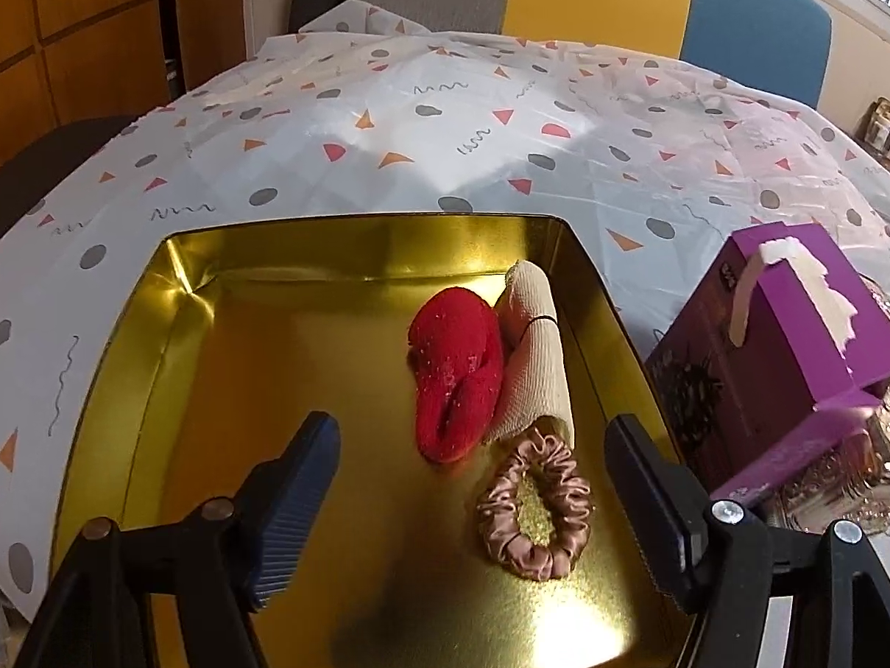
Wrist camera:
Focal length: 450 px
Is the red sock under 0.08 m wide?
Yes
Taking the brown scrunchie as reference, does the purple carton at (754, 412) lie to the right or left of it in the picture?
Right
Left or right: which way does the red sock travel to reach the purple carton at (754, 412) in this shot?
Right
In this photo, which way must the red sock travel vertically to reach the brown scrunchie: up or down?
Down
